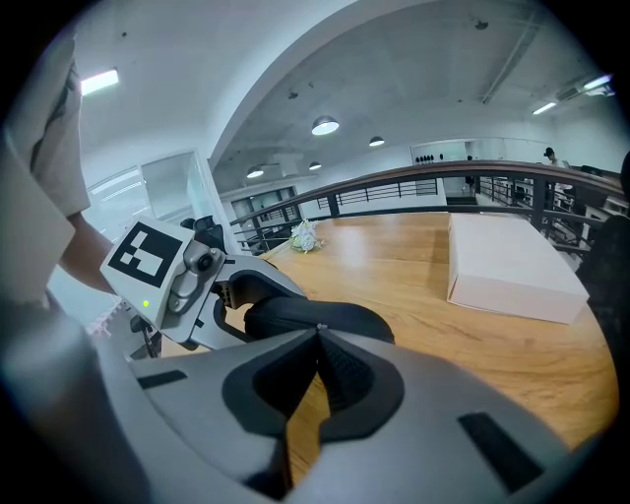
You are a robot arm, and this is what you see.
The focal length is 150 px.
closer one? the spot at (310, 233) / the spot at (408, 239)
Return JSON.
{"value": "spot at (408, 239)"}
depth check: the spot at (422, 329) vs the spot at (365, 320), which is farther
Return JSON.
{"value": "spot at (422, 329)"}
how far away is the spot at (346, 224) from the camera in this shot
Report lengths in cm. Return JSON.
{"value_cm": 72.6}
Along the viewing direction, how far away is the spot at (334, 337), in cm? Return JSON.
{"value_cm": 9.0}
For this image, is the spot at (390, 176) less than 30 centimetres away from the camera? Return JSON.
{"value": false}
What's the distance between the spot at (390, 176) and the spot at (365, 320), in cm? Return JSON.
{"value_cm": 81.0}
